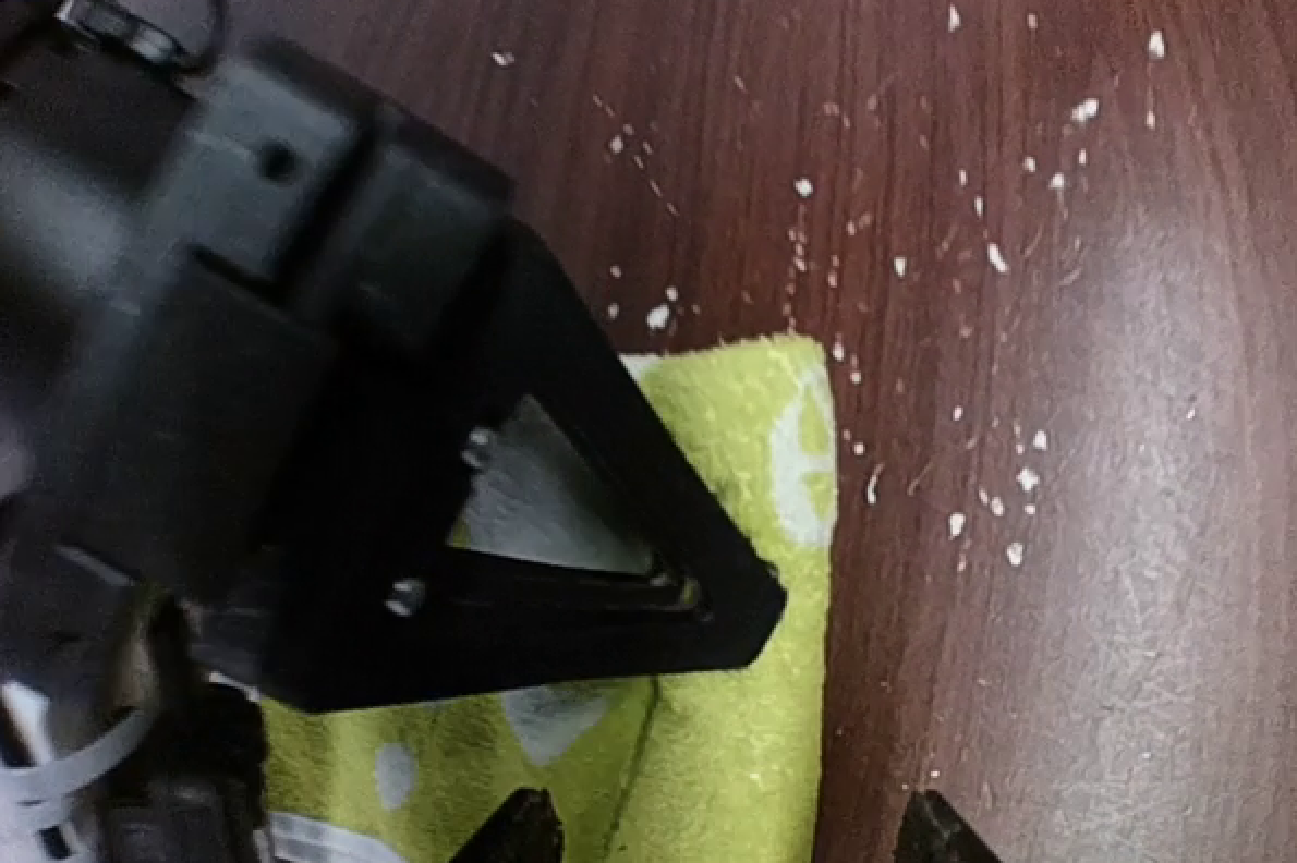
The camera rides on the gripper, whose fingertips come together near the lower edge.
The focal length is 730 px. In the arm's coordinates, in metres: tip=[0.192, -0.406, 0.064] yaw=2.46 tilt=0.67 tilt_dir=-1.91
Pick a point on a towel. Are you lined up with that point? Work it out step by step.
Towel: at (681, 779)
Going straight down, the gripper lands at: (763, 787)
Offset right in the picture: about -0.015 m
Offset up in the picture: about 0.001 m
Picture right, in the arm's axes = (cos(yaw), sin(yaw)) = (cos(2.46), sin(2.46)) = (-0.777, 0.630)
Picture up, in the arm's axes = (-sin(yaw), cos(yaw)) = (-0.630, -0.777)
Move = offset right * picture right + offset up * picture up = -0.015 * (-0.777, 0.630) + 0.001 * (-0.630, -0.777) = (0.011, -0.010) m
New position = tip + move = (0.192, -0.406) + (0.011, -0.010) = (0.203, -0.416) m
Distance to move = sqrt(0.011^2 + (-0.010)^2) = 0.015 m
Lined up (within 0.02 m)? 0.015 < 0.02, so yes
